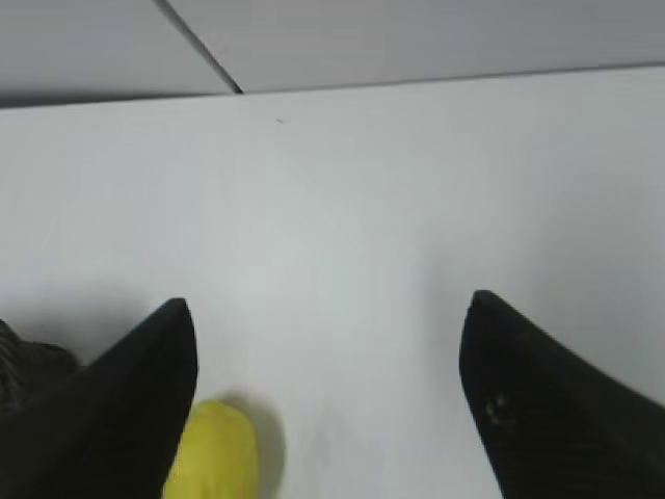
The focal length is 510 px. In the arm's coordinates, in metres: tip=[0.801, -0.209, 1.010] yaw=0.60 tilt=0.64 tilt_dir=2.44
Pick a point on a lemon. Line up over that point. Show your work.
Lemon: pixel (213, 457)
Spot straight below the gripper: (390, 328)
Error right in the image ≈ -0.097 m
Error up in the image ≈ -0.069 m
Image right, in the arm's axes = (cos(yaw), sin(yaw)) = (cos(0.60), sin(0.60)) = (0.825, 0.565)
Image up, in the arm's axes = (-sin(yaw), cos(yaw)) = (-0.565, 0.825)
Move = error right × image right + error up × image up = -0.097 × (0.825, 0.565) + (-0.069) × (-0.565, 0.825) = (-0.041, -0.112) m
New position = tip + move = (0.801, -0.209) + (-0.041, -0.112) = (0.760, -0.321) m
Length of the move = √((-0.041)² + (-0.112)²) = 0.119 m
Already lined up (within 0.02 m)? 0.119 ≥ 0.02, so no
